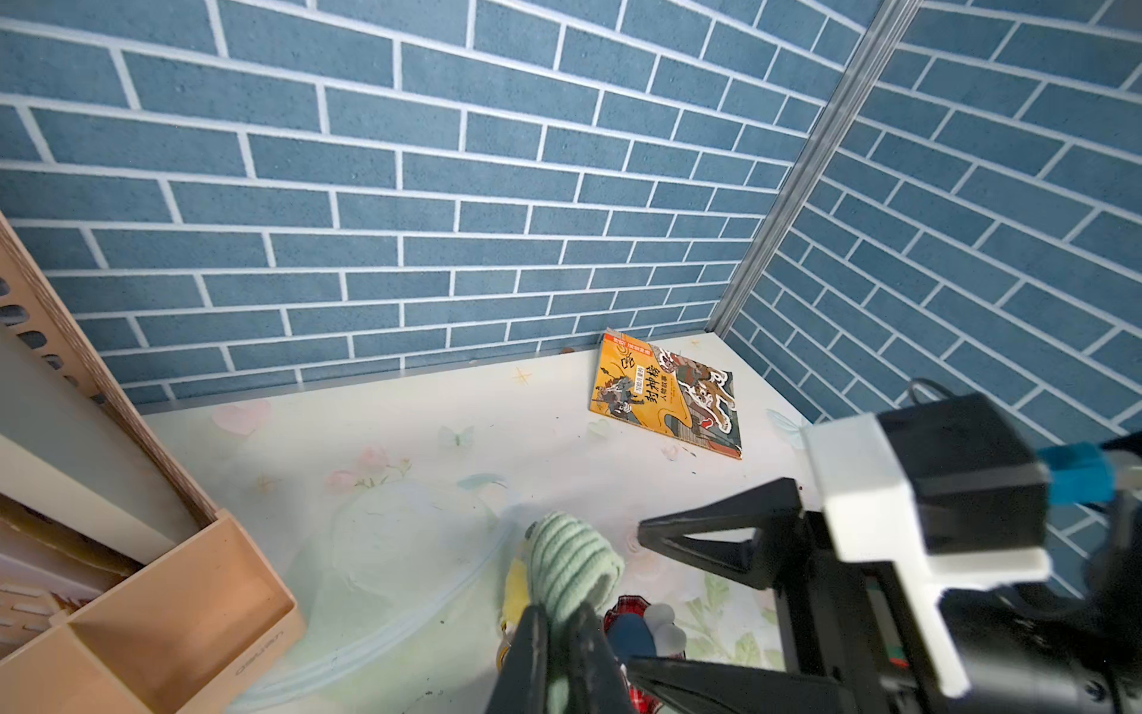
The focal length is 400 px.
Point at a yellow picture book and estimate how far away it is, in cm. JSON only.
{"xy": [656, 390], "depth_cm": 61.9}
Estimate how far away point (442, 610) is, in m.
0.35
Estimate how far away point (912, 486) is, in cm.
10.3
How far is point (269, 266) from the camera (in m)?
0.38
